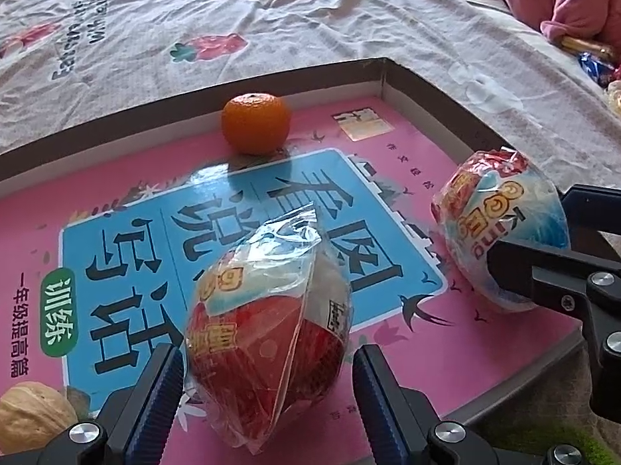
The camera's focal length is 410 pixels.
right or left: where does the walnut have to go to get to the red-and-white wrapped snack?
Right.
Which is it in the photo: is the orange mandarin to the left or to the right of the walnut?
Right.
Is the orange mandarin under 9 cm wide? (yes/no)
Yes.
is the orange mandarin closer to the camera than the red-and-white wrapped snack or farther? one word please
Farther.
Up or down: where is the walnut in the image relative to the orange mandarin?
Down.
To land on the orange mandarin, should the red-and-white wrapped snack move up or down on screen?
Up.
